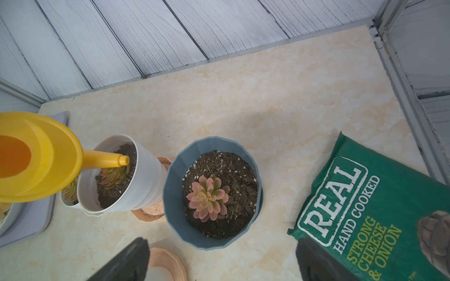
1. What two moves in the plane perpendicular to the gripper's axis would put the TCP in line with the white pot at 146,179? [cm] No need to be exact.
You'd move 13 cm left and 7 cm down.
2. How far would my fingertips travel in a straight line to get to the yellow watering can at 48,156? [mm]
202 mm, roughly.
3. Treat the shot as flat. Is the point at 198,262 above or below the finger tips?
The point at 198,262 appears below the finger tips in the shot.
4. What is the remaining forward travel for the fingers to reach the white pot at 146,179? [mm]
About 153 mm.
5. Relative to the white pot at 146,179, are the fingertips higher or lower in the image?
In the image, the fingertips appear lower than the white pot at 146,179.
